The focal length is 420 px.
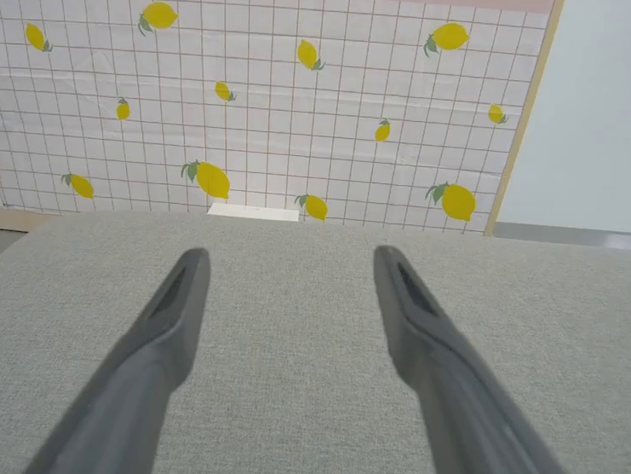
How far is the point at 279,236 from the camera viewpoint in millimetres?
466

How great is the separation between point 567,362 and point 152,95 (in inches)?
35.67

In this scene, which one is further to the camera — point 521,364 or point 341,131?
point 341,131

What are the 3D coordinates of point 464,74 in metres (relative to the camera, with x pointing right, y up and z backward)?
(0.310, 0.342, -0.894)

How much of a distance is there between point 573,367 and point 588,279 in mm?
161

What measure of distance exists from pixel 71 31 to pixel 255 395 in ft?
3.034

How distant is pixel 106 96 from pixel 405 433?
947 millimetres

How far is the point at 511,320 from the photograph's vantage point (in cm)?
36.0

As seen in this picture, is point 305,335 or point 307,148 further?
point 307,148

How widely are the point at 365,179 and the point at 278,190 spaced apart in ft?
0.691

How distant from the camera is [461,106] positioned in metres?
0.926

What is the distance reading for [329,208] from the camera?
3.416 ft

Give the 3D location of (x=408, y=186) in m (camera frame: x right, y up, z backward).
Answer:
(0.219, 0.123, -1.014)

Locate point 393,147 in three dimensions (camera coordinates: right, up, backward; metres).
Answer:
(0.177, 0.206, -0.969)

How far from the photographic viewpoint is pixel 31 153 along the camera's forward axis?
0.969 m

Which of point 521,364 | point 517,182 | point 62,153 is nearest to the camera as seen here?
point 521,364

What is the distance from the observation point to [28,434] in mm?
227

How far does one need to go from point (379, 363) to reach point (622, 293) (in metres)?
0.279

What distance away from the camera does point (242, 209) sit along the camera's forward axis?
101.7 cm

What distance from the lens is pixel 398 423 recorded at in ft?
0.869

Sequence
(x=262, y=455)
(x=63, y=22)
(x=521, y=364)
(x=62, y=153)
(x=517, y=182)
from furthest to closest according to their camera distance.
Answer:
(x=517, y=182), (x=62, y=153), (x=63, y=22), (x=521, y=364), (x=262, y=455)

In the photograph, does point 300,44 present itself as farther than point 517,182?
No

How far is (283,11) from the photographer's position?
2.722 feet
